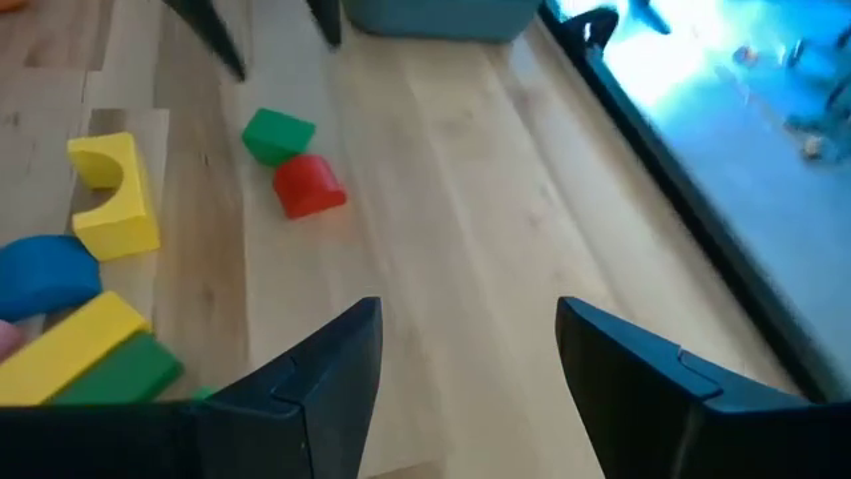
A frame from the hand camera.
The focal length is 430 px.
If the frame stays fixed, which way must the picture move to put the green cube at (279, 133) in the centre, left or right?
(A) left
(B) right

(B) right

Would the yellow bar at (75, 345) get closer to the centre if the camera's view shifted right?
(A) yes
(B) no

(B) no

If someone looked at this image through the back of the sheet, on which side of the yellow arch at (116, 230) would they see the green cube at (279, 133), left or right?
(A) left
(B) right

(A) left

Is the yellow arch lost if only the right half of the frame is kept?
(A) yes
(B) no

(A) yes

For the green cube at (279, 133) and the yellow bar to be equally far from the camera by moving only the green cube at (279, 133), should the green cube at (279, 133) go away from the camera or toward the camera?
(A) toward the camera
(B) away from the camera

(A) toward the camera

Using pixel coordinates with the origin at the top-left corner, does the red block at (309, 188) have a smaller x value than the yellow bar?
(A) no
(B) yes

(A) no

